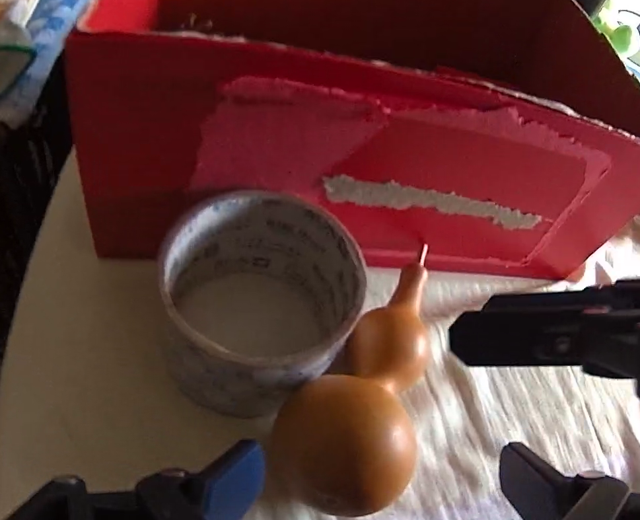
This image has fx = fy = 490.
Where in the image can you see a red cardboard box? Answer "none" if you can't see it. (373, 168)
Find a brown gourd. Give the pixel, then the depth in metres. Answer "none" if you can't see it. (347, 452), 0.158 m
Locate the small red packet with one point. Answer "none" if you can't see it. none
